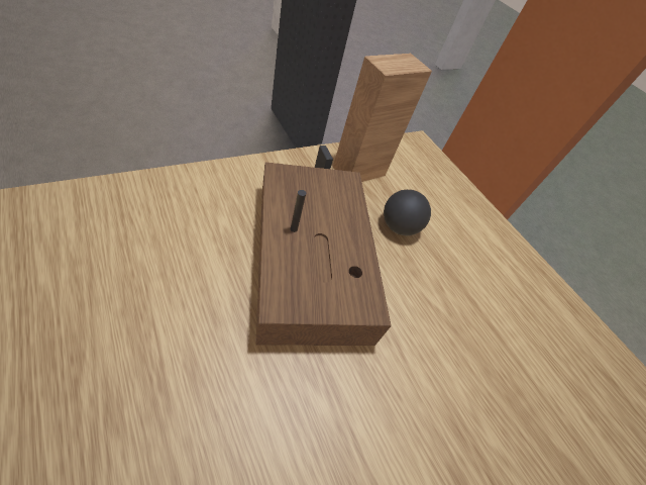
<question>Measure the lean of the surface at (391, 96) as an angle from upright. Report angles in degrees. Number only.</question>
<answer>0</answer>
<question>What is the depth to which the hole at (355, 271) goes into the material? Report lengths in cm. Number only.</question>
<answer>1.5</answer>
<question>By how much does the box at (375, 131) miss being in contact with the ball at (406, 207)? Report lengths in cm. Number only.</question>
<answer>5.9</answer>
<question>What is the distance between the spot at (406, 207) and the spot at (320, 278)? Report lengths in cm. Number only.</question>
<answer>14.3</answer>
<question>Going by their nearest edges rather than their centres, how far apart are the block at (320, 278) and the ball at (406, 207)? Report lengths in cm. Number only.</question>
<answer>3.1</answer>
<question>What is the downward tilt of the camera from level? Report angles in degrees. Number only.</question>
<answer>50</answer>
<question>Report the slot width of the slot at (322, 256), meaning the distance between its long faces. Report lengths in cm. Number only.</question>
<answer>1.5</answer>
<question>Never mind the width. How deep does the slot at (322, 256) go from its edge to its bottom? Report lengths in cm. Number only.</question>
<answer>0.3</answer>
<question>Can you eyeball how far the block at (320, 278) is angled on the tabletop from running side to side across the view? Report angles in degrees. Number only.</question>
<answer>86</answer>
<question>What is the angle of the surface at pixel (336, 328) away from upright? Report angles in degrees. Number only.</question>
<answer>2</answer>
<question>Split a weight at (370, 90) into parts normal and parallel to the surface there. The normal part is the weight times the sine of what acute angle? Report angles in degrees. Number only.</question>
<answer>0</answer>
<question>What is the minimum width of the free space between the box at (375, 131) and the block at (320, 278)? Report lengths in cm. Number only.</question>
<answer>2.3</answer>
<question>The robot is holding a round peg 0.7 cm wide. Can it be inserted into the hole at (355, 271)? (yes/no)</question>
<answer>Yes</answer>
